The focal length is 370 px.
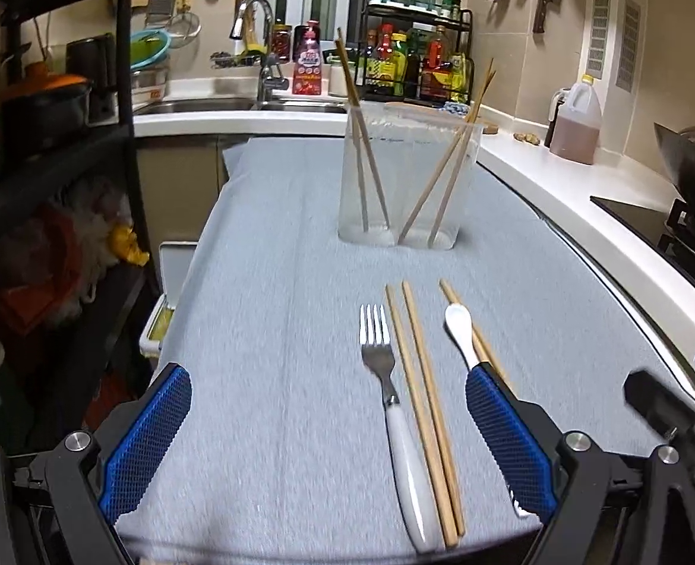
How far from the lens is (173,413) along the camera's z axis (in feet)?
0.318

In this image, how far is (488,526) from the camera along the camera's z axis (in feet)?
0.540

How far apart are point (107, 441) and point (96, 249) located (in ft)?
2.924

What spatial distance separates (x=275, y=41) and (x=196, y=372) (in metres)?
1.279

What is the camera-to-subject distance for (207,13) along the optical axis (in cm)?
98.6

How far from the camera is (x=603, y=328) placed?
0.319 meters

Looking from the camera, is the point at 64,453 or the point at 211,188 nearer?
the point at 64,453

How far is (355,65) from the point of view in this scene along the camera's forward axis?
115.2 cm

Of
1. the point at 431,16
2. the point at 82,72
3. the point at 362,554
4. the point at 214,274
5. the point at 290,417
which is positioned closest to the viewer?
the point at 362,554

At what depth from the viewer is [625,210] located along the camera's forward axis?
0.493 m

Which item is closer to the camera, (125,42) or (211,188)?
(125,42)

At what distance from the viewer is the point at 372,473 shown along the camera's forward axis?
19.3 cm

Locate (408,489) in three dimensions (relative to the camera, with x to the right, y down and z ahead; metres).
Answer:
(0.035, 0.115, 0.178)

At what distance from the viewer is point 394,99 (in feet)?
3.683

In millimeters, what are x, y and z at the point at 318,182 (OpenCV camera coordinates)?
(-44, -156, 556)

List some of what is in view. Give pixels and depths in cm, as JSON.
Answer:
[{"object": "fork", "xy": [392, 407], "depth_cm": 22.4}]

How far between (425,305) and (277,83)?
1033 mm

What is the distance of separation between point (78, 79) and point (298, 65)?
31.94 inches
